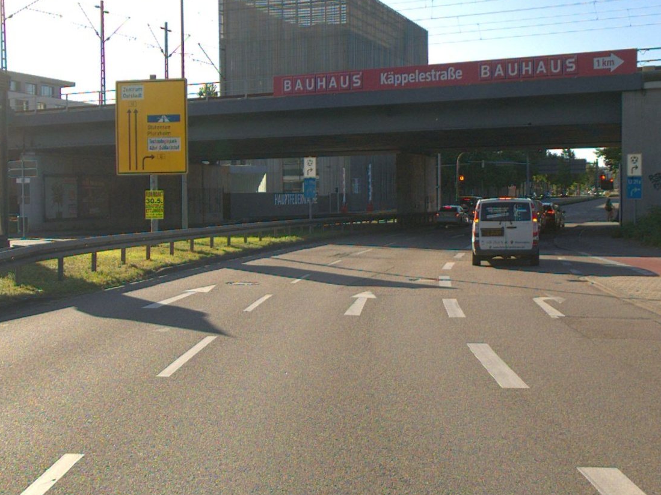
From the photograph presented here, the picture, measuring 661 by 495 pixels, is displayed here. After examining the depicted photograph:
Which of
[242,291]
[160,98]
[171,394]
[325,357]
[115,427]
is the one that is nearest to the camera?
[115,427]

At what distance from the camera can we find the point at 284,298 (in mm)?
18217

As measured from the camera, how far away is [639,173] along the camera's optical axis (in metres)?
41.1

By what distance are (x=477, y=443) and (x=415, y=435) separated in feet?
1.65

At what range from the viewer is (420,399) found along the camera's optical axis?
8476mm

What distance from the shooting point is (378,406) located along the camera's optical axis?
26.6ft

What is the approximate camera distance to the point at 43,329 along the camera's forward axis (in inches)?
506

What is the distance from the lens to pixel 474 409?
805 centimetres

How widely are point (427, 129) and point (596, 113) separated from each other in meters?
8.23

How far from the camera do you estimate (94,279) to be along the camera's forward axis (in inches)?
802

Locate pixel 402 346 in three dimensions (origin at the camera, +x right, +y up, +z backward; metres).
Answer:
(0.88, -1.16, -12.07)

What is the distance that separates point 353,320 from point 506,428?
24.5 feet

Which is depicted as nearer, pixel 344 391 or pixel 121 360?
pixel 344 391

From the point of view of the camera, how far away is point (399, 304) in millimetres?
17436

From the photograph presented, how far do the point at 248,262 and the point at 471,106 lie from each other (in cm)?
2180

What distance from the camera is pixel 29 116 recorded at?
58.8 m

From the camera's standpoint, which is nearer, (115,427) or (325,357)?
(115,427)

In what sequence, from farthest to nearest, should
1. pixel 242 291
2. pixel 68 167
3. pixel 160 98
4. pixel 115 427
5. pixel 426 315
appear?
pixel 68 167 → pixel 160 98 → pixel 242 291 → pixel 426 315 → pixel 115 427

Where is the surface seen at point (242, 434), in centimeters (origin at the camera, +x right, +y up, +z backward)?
(-63, -127, -696)

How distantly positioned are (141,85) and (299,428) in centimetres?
2648

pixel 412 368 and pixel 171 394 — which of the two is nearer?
pixel 171 394

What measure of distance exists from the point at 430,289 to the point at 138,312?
25.2ft

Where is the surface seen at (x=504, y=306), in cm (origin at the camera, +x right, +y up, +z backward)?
(304, -98, -1713)
